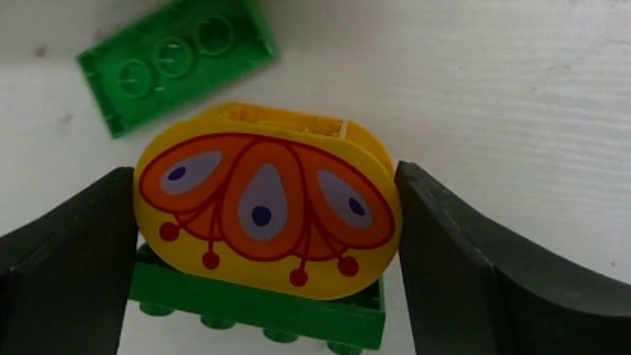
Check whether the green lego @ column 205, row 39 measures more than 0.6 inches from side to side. yep
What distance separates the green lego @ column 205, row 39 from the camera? ~7.7 inches
